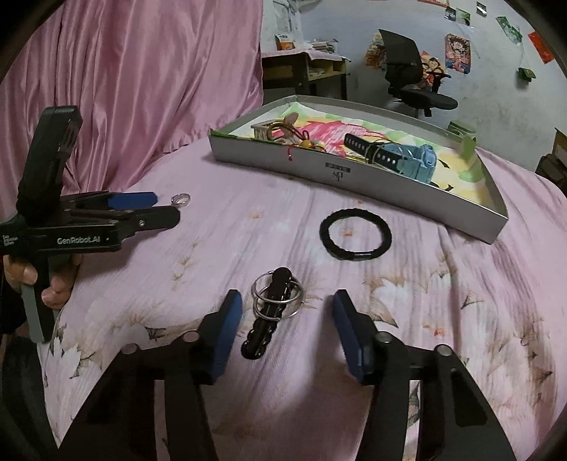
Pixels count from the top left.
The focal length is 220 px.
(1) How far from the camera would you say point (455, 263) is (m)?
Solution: 0.127 m
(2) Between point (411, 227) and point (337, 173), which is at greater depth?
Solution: point (337, 173)
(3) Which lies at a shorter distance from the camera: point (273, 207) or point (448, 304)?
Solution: point (448, 304)
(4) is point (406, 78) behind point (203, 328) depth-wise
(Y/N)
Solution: Y
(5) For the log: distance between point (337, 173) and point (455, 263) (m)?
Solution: 0.129 m
